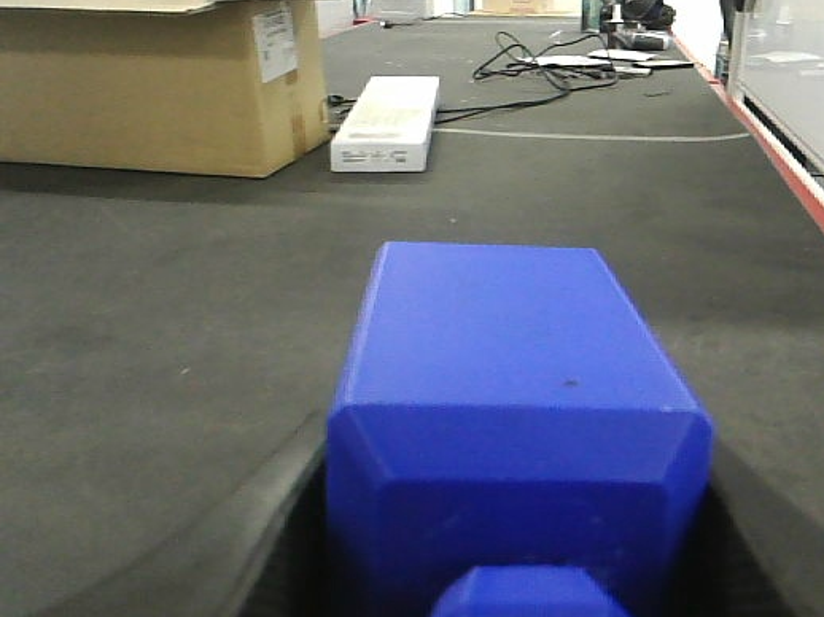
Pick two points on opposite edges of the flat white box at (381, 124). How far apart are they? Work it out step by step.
Actual size ≈ 14.9 cm
Edge pixels: (341, 124), (433, 124)
Apparent size = 433 − 341 = 92 px
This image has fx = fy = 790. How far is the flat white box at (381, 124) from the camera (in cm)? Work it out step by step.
Distance from the camera = focal length × actual size ÷ apparent size = 790 × 14.9 ÷ 92 = 127.9 cm
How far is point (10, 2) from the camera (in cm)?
99.4
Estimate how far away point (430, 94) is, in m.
1.489
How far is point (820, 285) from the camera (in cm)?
81.3
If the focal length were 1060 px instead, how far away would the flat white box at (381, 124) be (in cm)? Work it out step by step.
Distance from the camera = focal length × actual size ÷ apparent size = 1060 × 14.9 ÷ 92 = 171.7 cm
